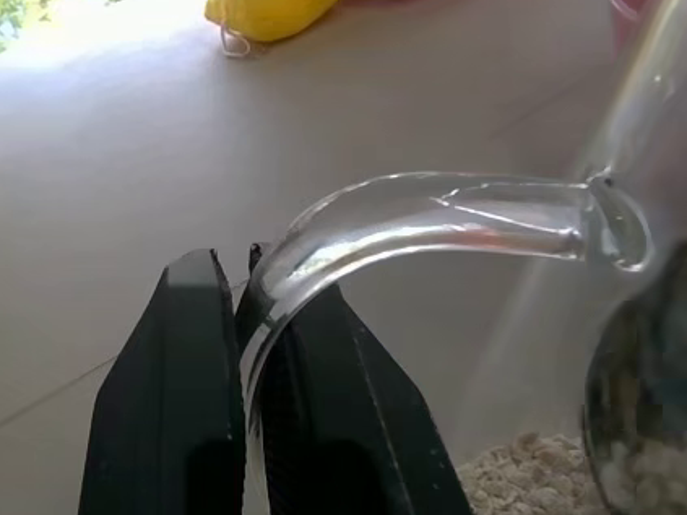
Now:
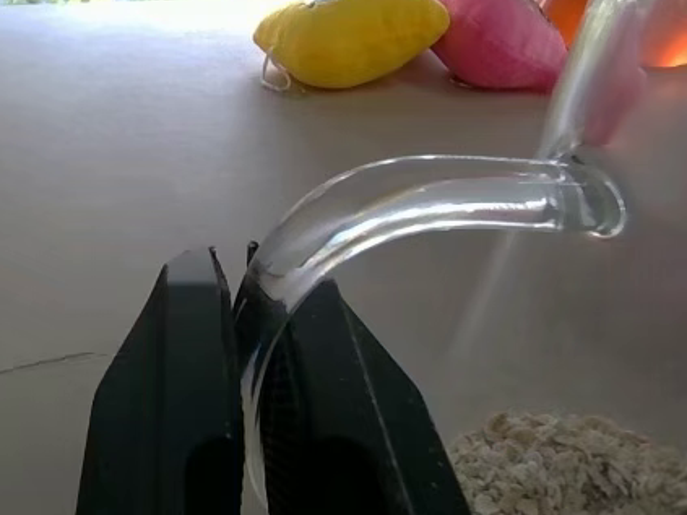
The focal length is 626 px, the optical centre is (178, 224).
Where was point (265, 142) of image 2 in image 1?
[242, 111]
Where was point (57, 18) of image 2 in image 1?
[32, 56]
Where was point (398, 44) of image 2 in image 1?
out of view
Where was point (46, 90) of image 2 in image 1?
[45, 127]
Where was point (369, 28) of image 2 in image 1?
out of view
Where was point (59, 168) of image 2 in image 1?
[81, 194]
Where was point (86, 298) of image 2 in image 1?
[139, 294]
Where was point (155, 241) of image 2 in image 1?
[177, 230]
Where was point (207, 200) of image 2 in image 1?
[208, 181]
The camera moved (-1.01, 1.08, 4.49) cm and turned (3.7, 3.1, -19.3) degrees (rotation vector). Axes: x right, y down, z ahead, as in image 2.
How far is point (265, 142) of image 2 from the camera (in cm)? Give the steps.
Match in image 1: (242, 111)
Lens distortion: small
Corrected for the turn = (242, 111) rotated by (-3.7, -3.1, 19.3) degrees = (235, 173)
Disparity in y = 173 − 142 = 31 px
Pixels from centre = 173 − 224 = -51 px
Depth = (focal length × move down − pixels from centre × move ahead) / disparity = (626 × 1.08 − (-51) × 4.49) / 31 = (676.08 − (-228.99)) / 31 = 905.07 / 31 = 29.2 cm
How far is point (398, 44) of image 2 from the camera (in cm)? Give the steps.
Match in image 1: out of view, so can't triangulate
Estimated depth ≈ 33.9 cm
